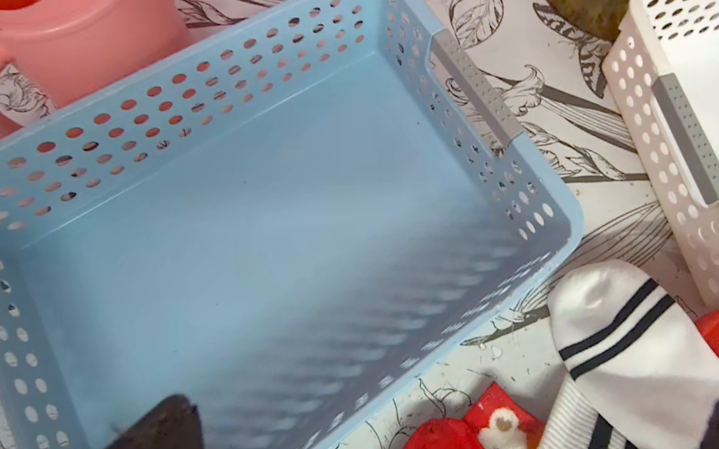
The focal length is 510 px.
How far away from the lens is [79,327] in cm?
35.2

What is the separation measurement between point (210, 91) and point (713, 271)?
34.1cm

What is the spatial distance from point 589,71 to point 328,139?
0.22m

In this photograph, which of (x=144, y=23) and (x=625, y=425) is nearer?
(x=625, y=425)

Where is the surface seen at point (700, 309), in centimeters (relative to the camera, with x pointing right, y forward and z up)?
(23.5, 32.8, -5.6)

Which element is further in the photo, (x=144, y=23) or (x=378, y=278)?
(x=378, y=278)

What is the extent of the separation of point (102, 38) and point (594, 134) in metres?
0.33

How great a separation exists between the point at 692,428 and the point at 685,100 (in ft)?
0.57

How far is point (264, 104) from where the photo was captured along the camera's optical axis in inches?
14.87

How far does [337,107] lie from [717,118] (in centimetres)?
30.5

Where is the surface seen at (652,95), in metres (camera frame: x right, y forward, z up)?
(0.202, 0.315, 0.082)

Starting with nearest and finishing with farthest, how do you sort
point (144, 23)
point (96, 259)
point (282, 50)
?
point (144, 23), point (282, 50), point (96, 259)

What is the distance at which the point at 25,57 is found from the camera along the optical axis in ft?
0.95

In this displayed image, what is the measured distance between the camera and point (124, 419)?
1.111ft

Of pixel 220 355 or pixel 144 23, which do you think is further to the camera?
pixel 220 355

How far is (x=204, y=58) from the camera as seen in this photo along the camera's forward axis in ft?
1.02

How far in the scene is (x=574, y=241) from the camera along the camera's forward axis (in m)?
0.27

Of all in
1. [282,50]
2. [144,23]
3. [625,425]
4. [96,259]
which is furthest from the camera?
[96,259]

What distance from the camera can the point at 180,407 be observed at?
4.05 inches

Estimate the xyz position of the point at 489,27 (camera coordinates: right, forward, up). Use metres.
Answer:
(0.108, 0.397, 0.155)

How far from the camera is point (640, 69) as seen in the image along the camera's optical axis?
32.1cm

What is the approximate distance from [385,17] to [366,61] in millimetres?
49

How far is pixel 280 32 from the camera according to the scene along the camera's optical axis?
0.32 meters
